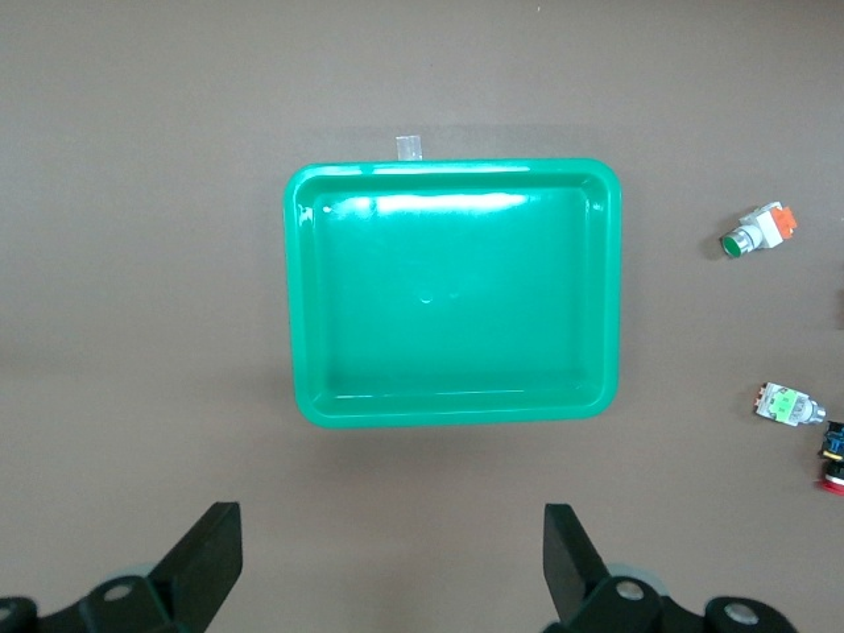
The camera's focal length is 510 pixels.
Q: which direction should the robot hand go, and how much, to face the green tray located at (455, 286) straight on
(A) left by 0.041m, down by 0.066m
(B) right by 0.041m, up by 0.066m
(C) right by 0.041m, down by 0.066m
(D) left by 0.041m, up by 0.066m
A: B
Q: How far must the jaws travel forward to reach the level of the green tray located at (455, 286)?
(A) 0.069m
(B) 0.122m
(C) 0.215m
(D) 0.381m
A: D
